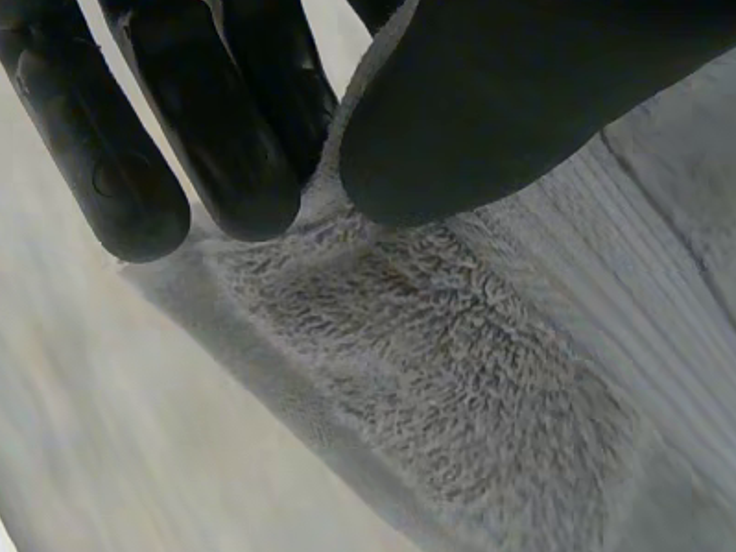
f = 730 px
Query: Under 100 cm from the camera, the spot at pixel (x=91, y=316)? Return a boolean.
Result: true
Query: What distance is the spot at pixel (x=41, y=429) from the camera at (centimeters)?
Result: 58.4
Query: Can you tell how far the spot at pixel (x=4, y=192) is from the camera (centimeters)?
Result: 57.6
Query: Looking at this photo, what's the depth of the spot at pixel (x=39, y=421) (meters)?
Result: 0.583
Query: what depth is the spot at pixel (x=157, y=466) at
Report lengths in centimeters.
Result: 58.8
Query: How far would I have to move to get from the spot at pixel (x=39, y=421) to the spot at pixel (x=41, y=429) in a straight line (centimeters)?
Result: 0.6
